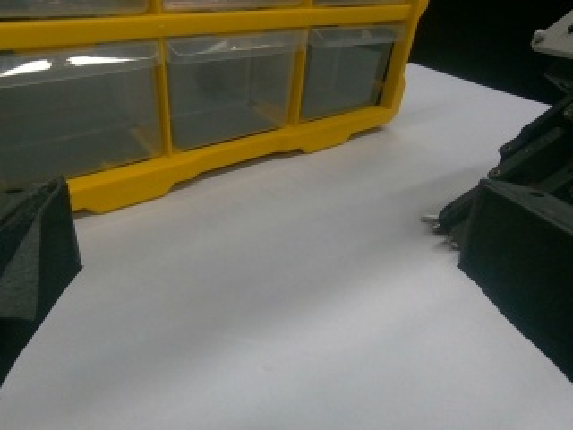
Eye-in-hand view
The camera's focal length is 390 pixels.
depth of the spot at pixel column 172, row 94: 10 in
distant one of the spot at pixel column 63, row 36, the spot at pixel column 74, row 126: the spot at pixel column 74, row 126
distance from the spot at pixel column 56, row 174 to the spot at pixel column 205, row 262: 4 in
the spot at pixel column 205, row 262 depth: 9 in
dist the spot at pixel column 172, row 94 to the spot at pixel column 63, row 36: 3 in
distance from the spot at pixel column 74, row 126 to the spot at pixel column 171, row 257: 4 in
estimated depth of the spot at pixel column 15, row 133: 8 in
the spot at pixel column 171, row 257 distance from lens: 9 in
